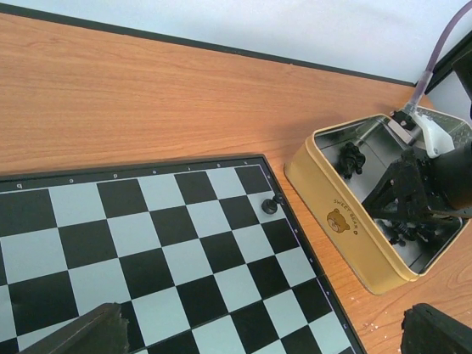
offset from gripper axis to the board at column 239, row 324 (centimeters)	2 left, 11 down
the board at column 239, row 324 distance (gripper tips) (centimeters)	16
